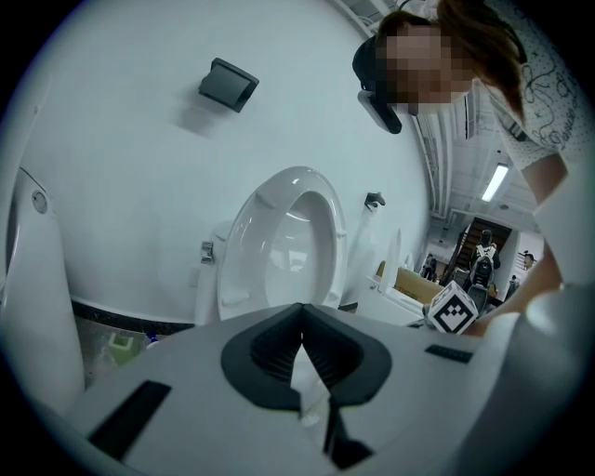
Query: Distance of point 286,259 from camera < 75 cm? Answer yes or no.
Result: Yes
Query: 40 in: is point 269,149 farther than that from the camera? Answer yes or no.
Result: No
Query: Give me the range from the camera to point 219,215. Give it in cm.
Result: It's about 47.4 cm away.
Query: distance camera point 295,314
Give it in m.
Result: About 0.092 m from the camera.
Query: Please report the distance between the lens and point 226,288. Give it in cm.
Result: About 20.8 cm from the camera.
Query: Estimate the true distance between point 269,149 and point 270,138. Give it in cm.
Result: Looks like 4.8 cm.
